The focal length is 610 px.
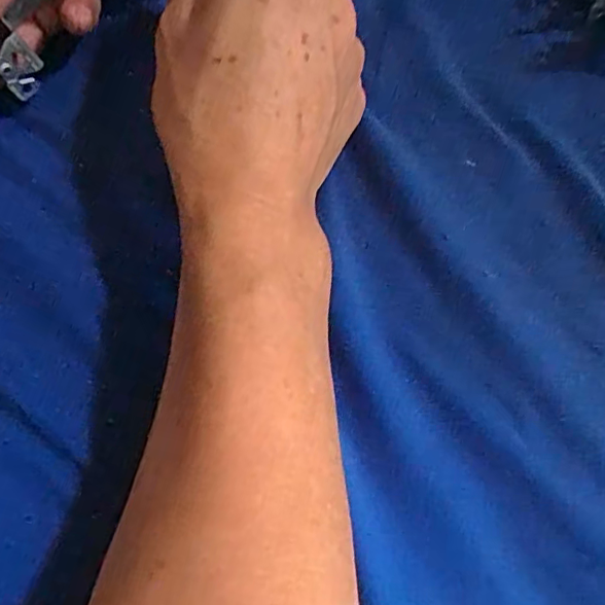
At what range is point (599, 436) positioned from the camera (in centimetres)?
21.8

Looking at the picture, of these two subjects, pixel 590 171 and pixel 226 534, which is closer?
pixel 226 534

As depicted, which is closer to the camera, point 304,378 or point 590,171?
point 304,378

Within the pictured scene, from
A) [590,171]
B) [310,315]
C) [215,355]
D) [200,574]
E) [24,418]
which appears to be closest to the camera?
[200,574]

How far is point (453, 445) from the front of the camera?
221 millimetres

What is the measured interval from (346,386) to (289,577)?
0.094 metres

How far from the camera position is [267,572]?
0.153 meters

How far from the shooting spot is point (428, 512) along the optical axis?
21.3 cm

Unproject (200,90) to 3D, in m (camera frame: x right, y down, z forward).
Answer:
(-0.035, -0.073, 0.210)

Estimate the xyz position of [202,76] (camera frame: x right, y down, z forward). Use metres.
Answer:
(-0.034, -0.078, 0.212)

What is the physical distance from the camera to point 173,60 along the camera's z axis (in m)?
0.221

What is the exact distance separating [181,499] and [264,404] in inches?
1.35

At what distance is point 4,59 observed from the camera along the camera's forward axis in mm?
265

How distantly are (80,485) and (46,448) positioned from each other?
0.065 ft

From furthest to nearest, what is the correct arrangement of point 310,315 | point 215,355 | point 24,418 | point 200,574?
point 24,418 → point 310,315 → point 215,355 → point 200,574

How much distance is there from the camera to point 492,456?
217mm

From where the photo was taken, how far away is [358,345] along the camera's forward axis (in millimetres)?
242

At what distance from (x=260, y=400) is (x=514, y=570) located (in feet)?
0.355

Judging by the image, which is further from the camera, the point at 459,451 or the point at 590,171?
the point at 590,171

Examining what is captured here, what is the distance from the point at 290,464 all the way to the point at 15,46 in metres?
0.220

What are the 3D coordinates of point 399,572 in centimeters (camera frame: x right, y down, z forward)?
(3.4, 9.3, 20.7)

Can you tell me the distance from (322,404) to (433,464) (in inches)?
2.26

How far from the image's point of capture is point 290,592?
0.152 m
